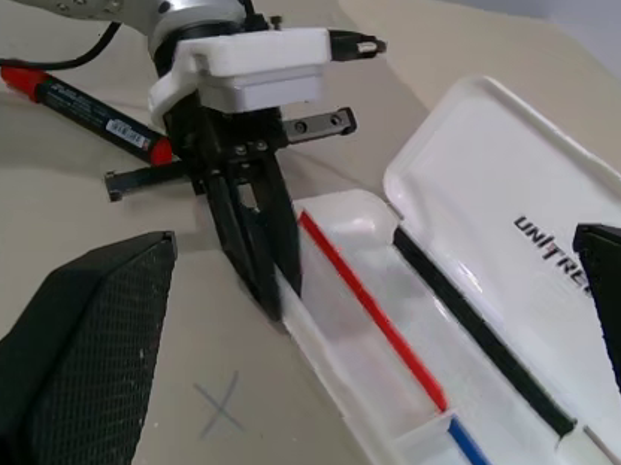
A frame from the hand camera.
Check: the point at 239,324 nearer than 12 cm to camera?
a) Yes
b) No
b
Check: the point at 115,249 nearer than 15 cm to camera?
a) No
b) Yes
b
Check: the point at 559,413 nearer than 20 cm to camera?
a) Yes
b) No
b
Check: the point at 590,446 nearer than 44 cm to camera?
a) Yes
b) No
a
